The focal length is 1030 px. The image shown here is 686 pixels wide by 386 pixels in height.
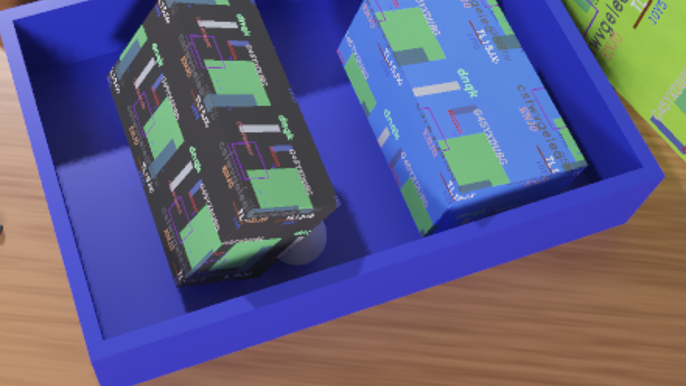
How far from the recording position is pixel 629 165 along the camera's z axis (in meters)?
0.705

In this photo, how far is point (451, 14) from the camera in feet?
2.383

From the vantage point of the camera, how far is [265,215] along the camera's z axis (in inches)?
23.70

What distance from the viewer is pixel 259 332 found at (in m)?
0.665

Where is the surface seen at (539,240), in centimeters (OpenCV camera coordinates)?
(13.0, 3.1, 71.3)

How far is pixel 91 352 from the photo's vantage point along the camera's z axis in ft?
1.962

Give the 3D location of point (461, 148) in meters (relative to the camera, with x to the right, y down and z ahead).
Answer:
(0.075, -0.029, 0.669)

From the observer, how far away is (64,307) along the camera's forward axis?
684 mm

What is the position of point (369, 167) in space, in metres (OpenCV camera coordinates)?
(0.019, -0.019, 0.750)

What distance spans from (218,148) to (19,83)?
0.519ft

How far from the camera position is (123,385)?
0.660m

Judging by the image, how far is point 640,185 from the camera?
0.686m

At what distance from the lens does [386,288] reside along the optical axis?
683 mm
